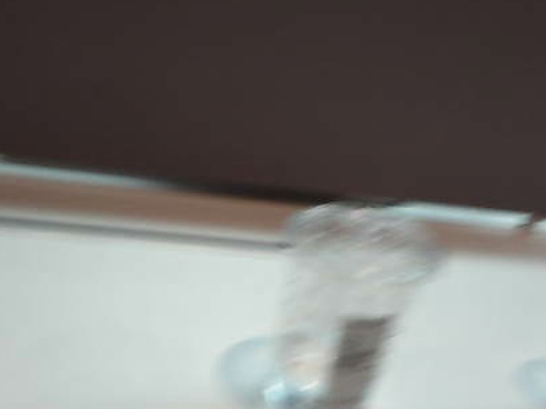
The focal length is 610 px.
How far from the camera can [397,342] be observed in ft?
1.68

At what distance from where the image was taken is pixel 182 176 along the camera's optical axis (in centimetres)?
72.8

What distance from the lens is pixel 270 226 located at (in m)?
0.70

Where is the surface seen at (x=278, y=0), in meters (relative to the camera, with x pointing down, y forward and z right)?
(-0.214, 0.663, 0.005)

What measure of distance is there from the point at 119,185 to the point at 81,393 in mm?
390

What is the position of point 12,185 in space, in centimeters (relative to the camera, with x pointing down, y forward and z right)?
(-2.1, 67.3, -29.0)

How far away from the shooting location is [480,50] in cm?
72.6

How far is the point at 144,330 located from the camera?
0.46 m

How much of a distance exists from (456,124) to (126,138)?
1.294 feet

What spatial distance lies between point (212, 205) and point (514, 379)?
1.245 ft

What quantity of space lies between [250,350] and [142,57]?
1.175 feet

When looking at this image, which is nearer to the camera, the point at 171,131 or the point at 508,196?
the point at 171,131

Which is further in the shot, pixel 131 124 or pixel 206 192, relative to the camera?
pixel 206 192

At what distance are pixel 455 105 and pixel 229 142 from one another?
0.27m

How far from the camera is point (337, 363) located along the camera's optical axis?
37.8cm

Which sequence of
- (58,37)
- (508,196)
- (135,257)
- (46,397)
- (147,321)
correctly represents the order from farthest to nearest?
(508,196), (58,37), (135,257), (147,321), (46,397)

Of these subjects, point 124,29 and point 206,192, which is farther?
point 206,192

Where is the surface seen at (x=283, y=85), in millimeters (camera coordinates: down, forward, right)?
(-134, 702, 12)

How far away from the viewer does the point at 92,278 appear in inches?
20.21

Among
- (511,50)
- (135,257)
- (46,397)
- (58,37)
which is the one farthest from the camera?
(511,50)

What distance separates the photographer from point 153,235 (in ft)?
2.04

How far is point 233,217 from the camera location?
0.71 m

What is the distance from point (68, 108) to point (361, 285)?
1.453 feet
